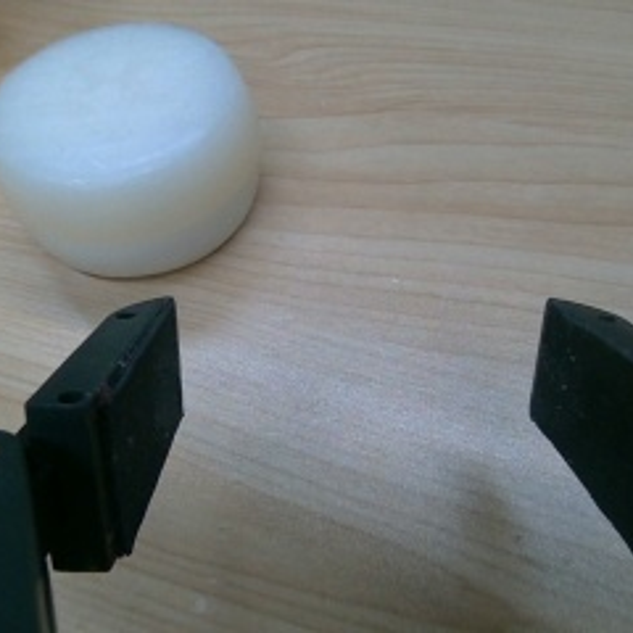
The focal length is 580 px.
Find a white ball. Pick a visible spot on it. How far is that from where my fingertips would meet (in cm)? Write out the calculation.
Where the fingertips would meet: at (355, 349), depth ≈ 11.2 cm
White ball: at (122, 146), depth ≈ 12.4 cm
Forward = object depth − fingertip depth = 12.4 − 11.2 = 1.2 cm
Right of the fingertips ≈ -5.0 cm
Down from the fingertips ≈ -4.3 cm
Total distance = √(forward² + right² + down²) = √(1.2² + (-5.0)² + (-4.3)²) = 6.7 cm
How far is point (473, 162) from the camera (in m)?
0.169
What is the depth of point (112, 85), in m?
0.133
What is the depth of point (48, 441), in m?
0.065
